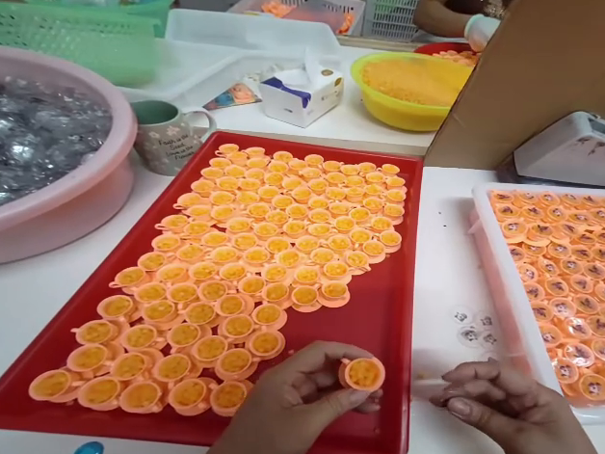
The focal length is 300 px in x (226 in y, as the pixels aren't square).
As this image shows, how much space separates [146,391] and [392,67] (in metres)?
0.765

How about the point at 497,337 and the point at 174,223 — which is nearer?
the point at 497,337

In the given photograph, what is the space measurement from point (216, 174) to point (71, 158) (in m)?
0.155

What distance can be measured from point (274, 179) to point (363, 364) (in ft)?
1.192

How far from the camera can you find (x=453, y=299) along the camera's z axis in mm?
363

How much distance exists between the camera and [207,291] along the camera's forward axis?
14.58 inches

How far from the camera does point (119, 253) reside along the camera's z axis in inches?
15.93

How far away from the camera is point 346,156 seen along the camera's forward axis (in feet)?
1.705

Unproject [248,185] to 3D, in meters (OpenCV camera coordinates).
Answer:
(-0.076, -0.079, 0.481)

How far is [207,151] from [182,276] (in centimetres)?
27.0

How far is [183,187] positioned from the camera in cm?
47.3

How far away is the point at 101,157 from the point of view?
365 millimetres

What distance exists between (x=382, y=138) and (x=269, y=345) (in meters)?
0.524

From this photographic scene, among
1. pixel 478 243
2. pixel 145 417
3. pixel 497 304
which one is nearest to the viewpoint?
pixel 145 417

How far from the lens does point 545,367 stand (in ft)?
0.784

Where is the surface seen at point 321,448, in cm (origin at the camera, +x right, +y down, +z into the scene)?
(1.6, 26.8, 26.0)

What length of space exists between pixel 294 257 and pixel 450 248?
0.743ft

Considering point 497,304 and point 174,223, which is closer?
point 497,304

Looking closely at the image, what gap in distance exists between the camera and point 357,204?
1.457ft

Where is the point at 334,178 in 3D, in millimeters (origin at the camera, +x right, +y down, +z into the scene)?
(52, -101, 487)

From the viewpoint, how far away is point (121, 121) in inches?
15.85

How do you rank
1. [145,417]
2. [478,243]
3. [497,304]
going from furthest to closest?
[478,243], [497,304], [145,417]
